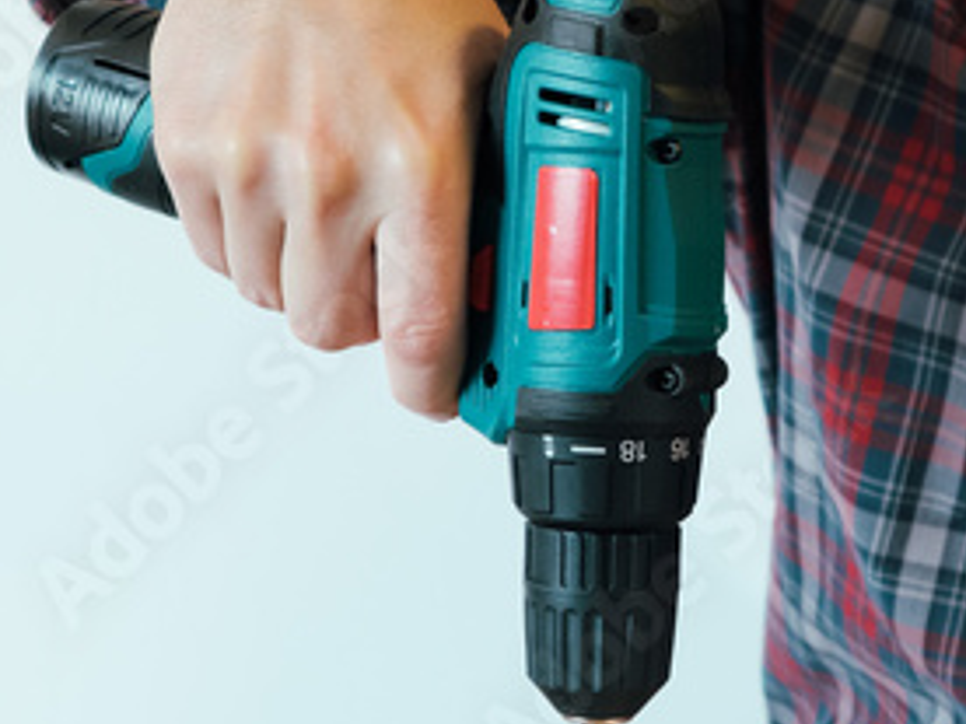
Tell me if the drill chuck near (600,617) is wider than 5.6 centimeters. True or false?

False

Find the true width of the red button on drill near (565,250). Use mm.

14 millimeters

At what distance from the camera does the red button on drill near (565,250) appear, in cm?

77.0 centimeters

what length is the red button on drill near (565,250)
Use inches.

1.6 inches

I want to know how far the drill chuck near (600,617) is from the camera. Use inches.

30.8 inches

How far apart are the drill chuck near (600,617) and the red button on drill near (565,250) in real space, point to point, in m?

0.093 meters

